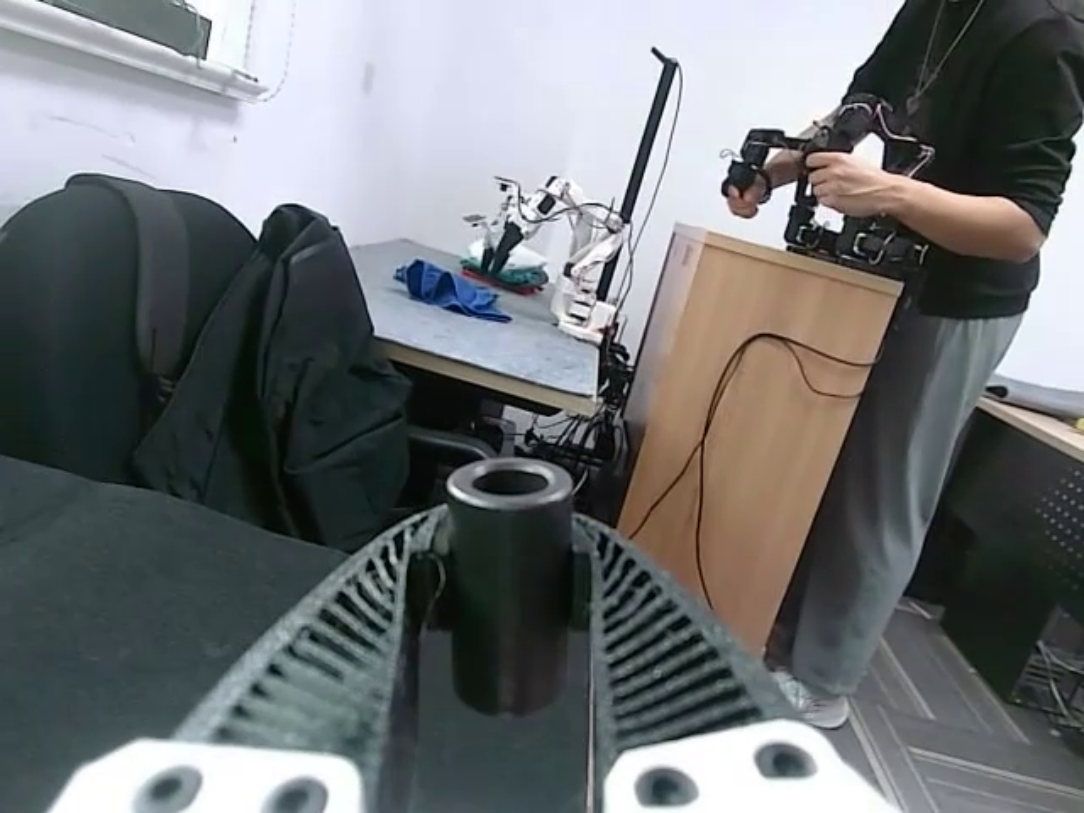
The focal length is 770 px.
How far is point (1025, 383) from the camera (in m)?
1.858
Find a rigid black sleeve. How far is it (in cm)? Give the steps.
Pixel: (508, 629)
Edge pixels: (446, 586), (573, 586)
Apparent size = 573 - 446 = 127 px
Real size ~ 2.0 cm
Depth = focal length * real size / apparent size = 770 * 2.0 / 127 = 12.1 cm
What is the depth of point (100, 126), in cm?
85.4
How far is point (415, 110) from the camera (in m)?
1.825
